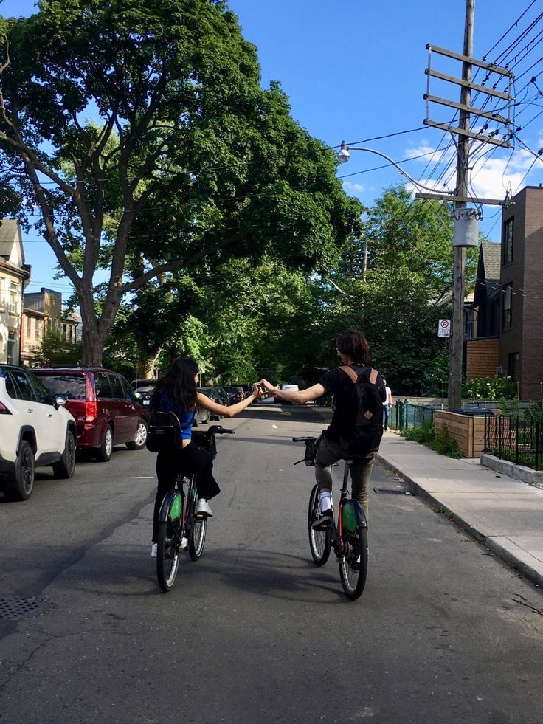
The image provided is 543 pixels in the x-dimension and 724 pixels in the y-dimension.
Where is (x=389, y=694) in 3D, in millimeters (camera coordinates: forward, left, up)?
(4062, -608, -1718)

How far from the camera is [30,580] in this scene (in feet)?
20.4

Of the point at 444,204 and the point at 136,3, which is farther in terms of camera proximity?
the point at 444,204

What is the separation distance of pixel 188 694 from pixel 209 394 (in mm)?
30358

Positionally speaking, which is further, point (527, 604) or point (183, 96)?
point (183, 96)

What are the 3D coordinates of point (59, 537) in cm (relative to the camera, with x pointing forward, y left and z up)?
(791, 213, -177)

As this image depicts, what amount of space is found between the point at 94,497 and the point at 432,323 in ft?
99.3

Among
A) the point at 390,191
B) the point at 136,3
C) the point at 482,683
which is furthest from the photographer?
the point at 390,191

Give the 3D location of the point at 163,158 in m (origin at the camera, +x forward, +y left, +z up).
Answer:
(33.72, 4.63, 8.73)

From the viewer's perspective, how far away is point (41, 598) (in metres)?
5.72

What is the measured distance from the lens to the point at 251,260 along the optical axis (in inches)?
1247

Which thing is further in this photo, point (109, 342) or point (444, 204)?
point (444, 204)

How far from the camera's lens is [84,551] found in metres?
7.31

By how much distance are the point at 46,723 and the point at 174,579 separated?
2534mm

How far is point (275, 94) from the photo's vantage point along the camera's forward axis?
28312 millimetres

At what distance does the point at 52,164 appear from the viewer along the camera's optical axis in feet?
100

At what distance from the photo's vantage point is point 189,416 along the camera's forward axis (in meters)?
6.22

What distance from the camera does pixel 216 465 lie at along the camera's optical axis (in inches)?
592

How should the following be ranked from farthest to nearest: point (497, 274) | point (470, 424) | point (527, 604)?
point (497, 274) > point (470, 424) > point (527, 604)

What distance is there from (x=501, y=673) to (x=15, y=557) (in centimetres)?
438

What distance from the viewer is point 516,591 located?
6.34 meters

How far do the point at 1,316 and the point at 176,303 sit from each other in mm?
15623

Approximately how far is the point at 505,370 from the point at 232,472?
74.8 feet
